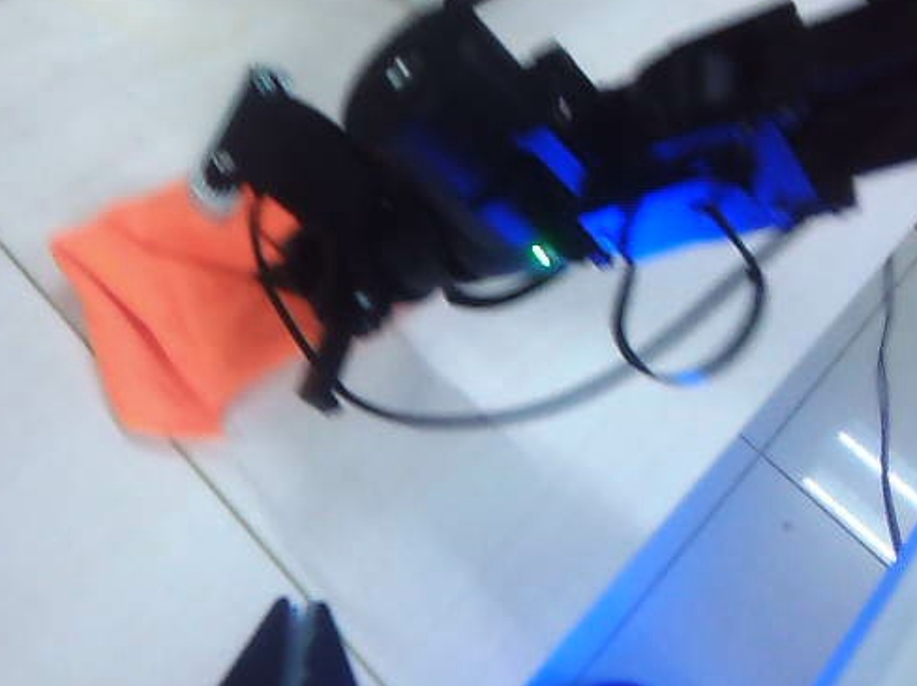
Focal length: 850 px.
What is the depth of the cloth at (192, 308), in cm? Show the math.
Physical span: about 9.1 cm
Endpoints: (93, 347), (258, 284)
Span in pixels = sqrt((258 - 93)^2 + (347 - 284)^2) = 177 px
Distance from the camera = focal length * physical span / span in pixels = 850 * 9.1 / 177 = 43.7 cm
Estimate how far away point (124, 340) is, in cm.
43.7
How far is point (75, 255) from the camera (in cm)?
44.9
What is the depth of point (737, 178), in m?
0.262
